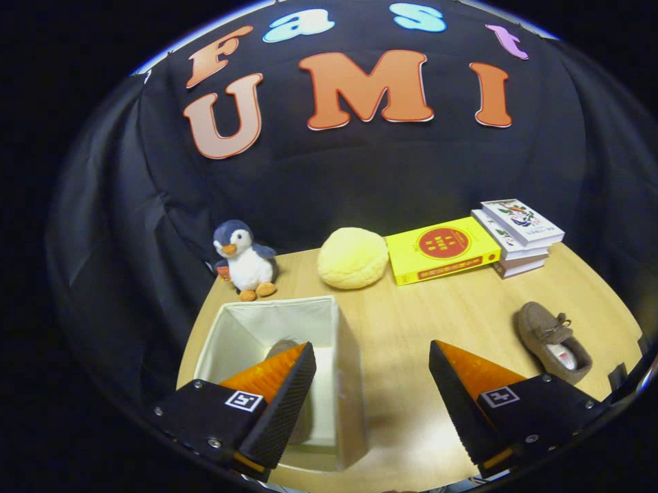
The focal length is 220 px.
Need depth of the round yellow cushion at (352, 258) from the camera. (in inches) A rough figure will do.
18 inches.

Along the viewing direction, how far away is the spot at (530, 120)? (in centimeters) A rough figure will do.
42 centimeters.

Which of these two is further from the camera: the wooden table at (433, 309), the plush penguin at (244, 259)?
The plush penguin.

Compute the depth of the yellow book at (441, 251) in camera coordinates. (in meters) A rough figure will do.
0.48 meters.

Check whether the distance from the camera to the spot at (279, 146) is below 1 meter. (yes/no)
Yes.

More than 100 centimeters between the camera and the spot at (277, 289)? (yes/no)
No.

